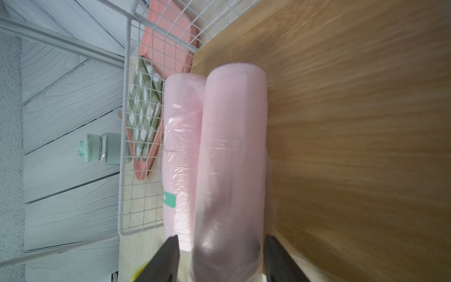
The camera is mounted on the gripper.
(1) Does moving the smooth light-brown wooden board @ x=354, y=61 to the image centre require decreasing its x-coordinate?
Solution: Yes.
(2) Moving the smooth light-brown wooden board @ x=354, y=61 which way, left or right, would make it less off-centre in the picture?
Solution: Left.
